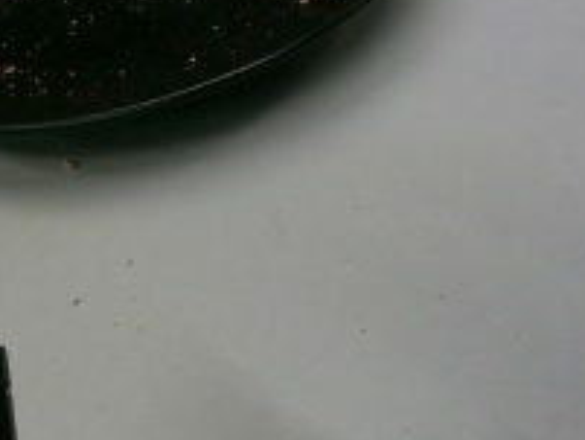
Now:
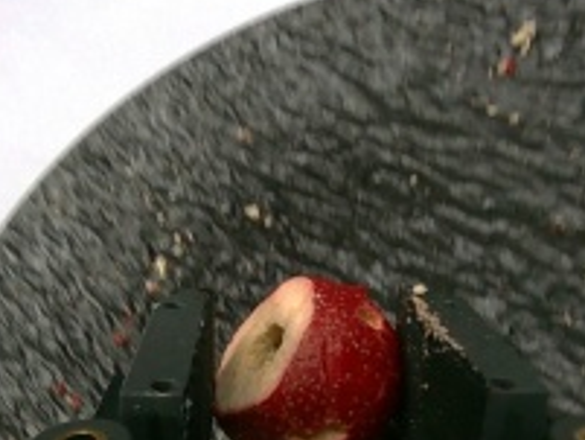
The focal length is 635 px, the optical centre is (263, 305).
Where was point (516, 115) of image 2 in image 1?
out of view
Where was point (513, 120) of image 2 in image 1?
out of view
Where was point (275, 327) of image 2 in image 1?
out of view
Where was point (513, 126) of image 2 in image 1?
out of view
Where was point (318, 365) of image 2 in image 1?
out of view
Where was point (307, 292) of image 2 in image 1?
out of view
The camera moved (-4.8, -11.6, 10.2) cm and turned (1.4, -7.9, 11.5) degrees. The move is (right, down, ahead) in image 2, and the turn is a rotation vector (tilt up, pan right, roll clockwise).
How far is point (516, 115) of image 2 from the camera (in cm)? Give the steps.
Match in image 1: out of view, so can't triangulate
Estimated depth ≈ 14.5 cm
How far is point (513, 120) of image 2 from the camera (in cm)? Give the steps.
Match in image 1: out of view, so can't triangulate
Estimated depth ≈ 14.5 cm
